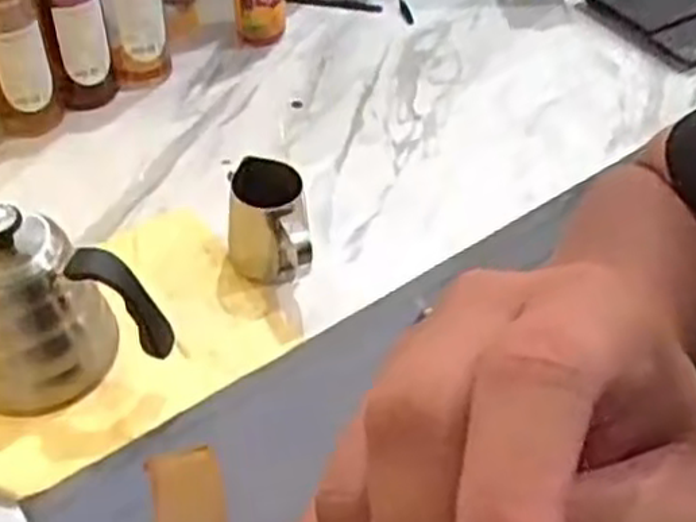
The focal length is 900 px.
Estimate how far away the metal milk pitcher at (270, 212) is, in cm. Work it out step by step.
Edge pixels: (268, 158), (267, 284)
Real size ≈ 10.7 cm
Size in the image = √((268 − 267)² + (284 − 158)²) = 126 px
Depth = focal length × real size / size in the image = 900 × 10.7 / 126 = 76.4 cm
